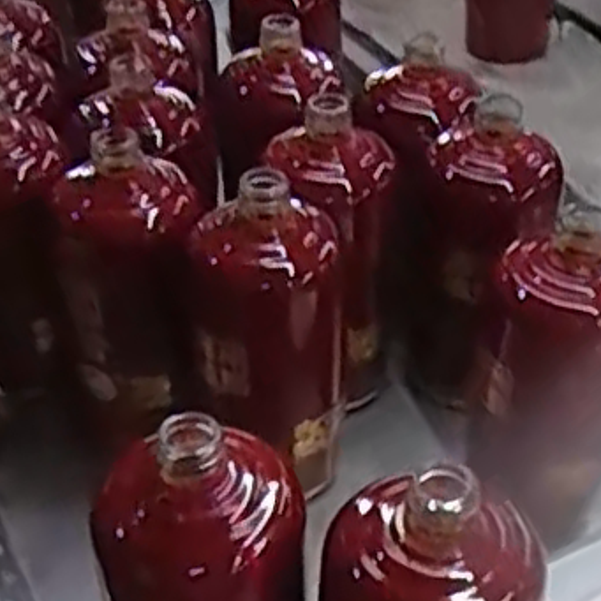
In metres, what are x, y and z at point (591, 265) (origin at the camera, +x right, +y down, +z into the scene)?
(0.138, -0.017, 0.503)

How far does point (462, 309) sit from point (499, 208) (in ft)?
0.195

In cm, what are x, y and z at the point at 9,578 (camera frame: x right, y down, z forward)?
(-15.6, 14.9, 56.5)

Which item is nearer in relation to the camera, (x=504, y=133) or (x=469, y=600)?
(x=469, y=600)

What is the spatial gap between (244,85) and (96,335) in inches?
8.14

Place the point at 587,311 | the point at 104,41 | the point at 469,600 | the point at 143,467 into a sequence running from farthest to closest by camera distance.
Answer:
the point at 104,41, the point at 587,311, the point at 143,467, the point at 469,600

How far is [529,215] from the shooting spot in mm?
596

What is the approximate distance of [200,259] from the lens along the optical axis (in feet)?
1.831

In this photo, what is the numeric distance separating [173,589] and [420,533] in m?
0.098

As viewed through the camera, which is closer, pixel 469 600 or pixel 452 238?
pixel 469 600

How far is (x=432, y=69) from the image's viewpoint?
0.673m

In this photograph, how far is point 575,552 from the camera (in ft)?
1.789

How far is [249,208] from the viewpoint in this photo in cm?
53.0

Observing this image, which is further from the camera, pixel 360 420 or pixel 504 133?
pixel 360 420

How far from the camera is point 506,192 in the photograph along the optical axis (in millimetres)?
595

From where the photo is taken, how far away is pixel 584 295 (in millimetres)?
504

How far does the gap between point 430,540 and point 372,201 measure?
0.906 feet

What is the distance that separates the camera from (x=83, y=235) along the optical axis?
558 millimetres

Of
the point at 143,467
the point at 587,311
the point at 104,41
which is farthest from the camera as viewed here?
the point at 104,41

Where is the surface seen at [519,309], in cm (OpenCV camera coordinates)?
(10.8, 0.4, 52.3)

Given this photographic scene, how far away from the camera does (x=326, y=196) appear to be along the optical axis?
1.966 feet

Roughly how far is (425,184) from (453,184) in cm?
1.6

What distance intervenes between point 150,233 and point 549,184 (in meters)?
0.221
